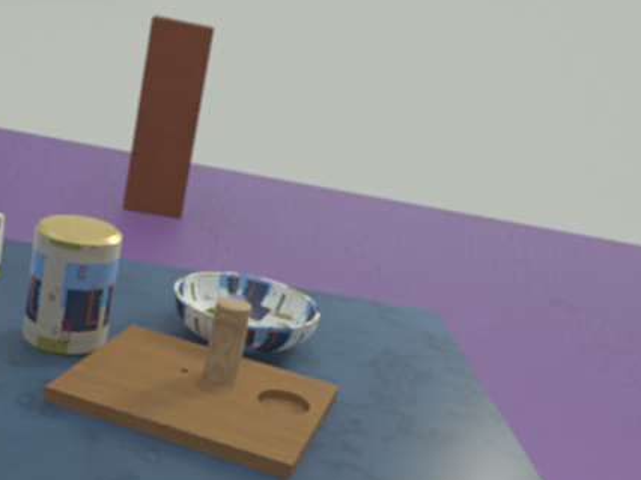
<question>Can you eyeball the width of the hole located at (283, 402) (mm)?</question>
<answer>46 millimetres</answer>
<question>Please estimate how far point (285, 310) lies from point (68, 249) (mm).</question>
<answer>284 millimetres</answer>
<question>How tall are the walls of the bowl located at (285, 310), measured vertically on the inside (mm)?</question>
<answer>37 millimetres</answer>
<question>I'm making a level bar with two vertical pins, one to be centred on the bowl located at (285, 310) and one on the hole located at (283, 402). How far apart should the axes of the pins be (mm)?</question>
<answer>171 millimetres</answer>
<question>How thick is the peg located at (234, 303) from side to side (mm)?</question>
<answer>30 millimetres</answer>
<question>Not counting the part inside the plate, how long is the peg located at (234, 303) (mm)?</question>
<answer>69 millimetres</answer>
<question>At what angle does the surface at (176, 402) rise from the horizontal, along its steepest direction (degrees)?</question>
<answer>0 deg</answer>
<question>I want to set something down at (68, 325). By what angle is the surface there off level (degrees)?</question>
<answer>90 deg</answer>
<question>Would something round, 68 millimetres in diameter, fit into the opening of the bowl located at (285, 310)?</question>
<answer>Yes</answer>
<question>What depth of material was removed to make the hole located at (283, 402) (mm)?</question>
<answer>8 millimetres</answer>
